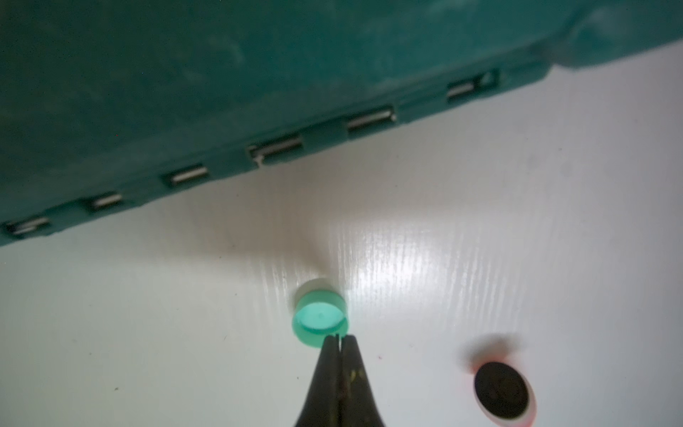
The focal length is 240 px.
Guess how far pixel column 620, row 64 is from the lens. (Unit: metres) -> 0.080 m.
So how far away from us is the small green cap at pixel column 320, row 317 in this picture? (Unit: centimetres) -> 11.5 cm.
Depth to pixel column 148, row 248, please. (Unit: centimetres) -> 10.4 cm.
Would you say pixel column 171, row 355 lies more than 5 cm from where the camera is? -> Yes.
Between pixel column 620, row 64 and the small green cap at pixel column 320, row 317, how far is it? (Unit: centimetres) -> 14.5 cm.
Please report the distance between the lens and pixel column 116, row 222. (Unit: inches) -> 3.9 in.
